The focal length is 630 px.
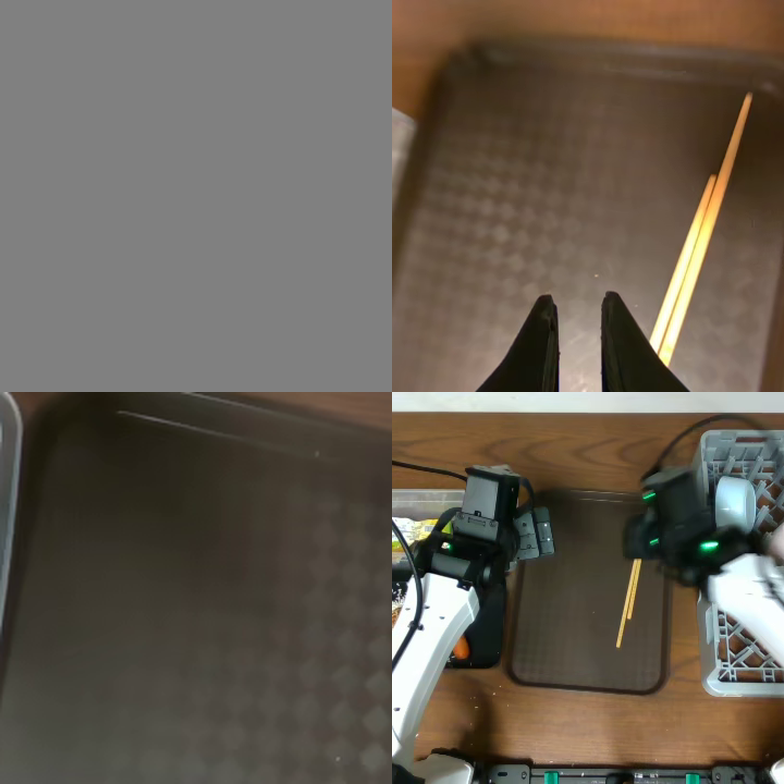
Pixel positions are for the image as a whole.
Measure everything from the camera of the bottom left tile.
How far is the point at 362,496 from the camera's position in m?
0.35

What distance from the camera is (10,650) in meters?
0.28

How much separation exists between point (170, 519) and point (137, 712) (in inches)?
3.74

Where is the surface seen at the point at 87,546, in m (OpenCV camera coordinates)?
(-0.052, -0.020, 0.297)

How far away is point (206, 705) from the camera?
300 millimetres

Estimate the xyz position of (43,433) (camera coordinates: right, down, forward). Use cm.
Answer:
(-7.4, -7.5, 29.7)

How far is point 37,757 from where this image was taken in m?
0.27

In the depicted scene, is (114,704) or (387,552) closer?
(114,704)

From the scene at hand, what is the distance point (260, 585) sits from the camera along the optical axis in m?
0.32

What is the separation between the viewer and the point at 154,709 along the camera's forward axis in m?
0.29

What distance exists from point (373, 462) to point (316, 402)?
44 mm

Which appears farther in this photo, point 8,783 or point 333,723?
point 333,723

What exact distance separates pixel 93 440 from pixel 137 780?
16.5 centimetres

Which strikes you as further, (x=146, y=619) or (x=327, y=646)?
(x=327, y=646)

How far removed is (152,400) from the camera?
31.6 cm

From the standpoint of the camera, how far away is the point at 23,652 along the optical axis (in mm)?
276

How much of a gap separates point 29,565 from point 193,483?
9.3 cm
